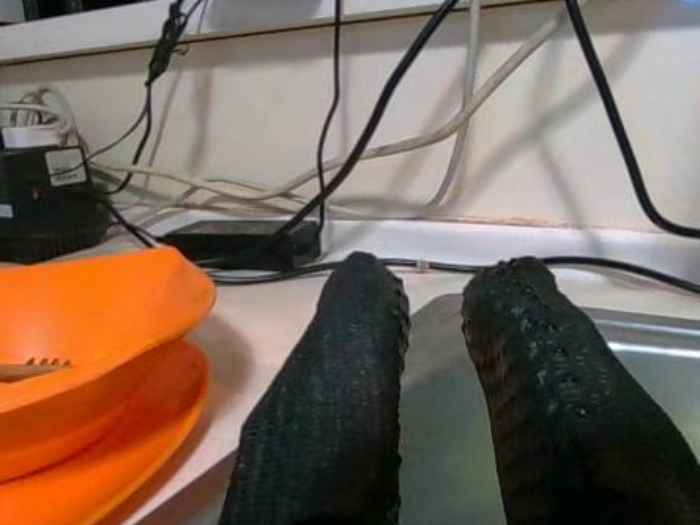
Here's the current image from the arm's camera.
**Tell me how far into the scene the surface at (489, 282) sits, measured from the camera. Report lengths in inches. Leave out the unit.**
3.8

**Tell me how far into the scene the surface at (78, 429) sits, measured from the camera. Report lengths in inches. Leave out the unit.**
10.0

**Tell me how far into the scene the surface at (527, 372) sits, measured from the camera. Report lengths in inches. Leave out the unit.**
2.9

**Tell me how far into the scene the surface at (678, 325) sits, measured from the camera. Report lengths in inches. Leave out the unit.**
14.1

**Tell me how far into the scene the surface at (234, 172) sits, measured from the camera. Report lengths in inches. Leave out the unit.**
24.2

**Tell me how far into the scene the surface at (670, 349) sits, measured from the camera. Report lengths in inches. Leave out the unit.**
13.5

